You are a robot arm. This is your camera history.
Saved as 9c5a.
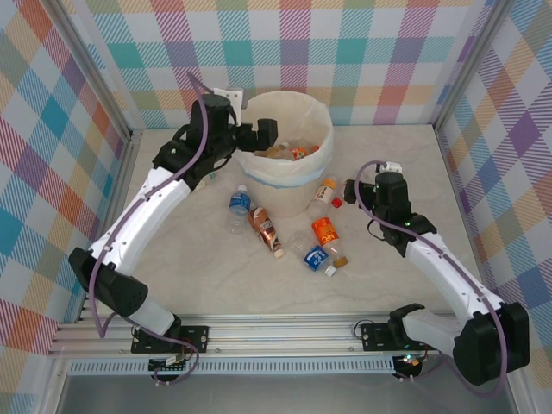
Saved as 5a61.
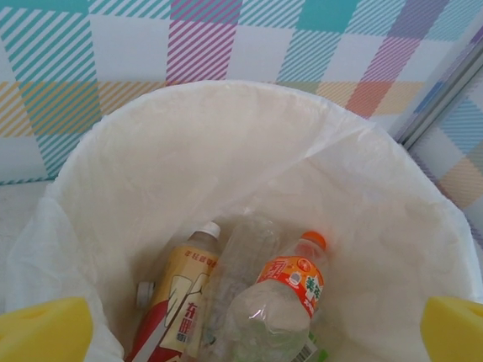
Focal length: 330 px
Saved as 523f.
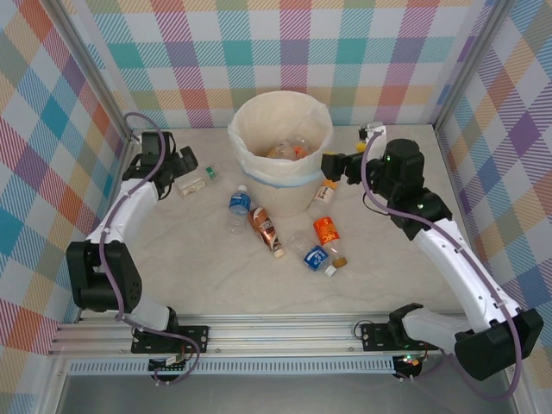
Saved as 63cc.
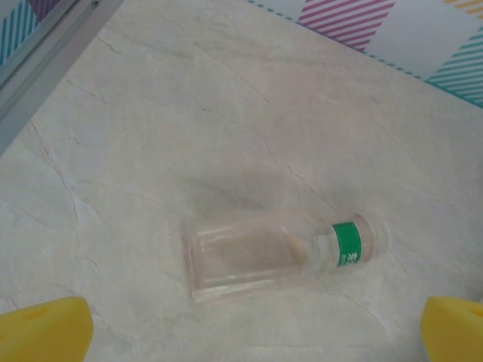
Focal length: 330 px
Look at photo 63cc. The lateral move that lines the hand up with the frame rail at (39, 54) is 222 mm to the left.
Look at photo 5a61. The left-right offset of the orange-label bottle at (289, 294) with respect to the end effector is 29 mm to the right.
